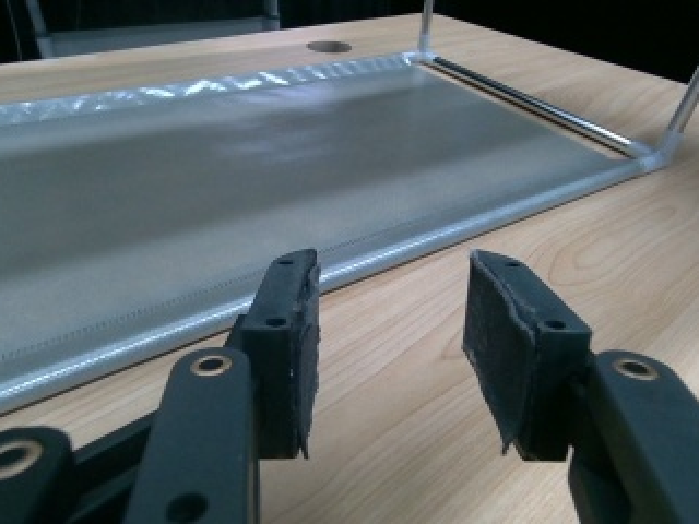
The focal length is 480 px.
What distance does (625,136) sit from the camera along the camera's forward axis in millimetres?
371

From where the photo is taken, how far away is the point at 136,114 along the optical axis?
345 millimetres

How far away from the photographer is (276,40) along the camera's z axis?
1.743 feet

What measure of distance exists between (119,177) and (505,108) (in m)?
0.307

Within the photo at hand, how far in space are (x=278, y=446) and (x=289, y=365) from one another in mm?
15

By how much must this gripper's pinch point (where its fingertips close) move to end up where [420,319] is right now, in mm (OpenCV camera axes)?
(20, 17, 86)

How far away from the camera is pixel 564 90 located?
45.2cm

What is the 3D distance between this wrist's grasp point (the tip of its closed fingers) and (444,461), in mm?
71

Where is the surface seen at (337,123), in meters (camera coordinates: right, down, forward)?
(-0.009, -0.104, 0.356)

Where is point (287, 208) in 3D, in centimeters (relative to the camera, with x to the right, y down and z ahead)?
(-3.4, -2.9, 25.9)

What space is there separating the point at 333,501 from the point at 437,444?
0.128ft

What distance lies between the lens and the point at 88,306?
194 mm

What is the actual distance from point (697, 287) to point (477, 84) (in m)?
0.285

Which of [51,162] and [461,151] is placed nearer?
[51,162]

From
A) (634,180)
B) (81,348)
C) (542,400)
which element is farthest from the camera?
(634,180)

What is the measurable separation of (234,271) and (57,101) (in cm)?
24.6

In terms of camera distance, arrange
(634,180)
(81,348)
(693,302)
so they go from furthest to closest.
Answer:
(634,180) > (693,302) > (81,348)

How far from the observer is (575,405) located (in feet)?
0.240

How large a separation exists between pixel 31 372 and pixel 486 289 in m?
0.161

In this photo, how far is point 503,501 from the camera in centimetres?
14.2

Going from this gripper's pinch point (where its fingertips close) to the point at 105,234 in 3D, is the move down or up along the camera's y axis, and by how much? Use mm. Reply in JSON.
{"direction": "up", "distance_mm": 21}

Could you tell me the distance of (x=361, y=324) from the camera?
7.71 inches

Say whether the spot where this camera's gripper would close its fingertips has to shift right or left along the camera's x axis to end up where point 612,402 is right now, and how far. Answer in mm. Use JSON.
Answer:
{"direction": "right", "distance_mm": 26}

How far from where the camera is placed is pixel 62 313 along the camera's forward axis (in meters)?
0.190

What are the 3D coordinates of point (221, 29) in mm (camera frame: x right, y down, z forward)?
(-448, -815, 1654)

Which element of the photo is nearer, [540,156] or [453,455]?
[453,455]
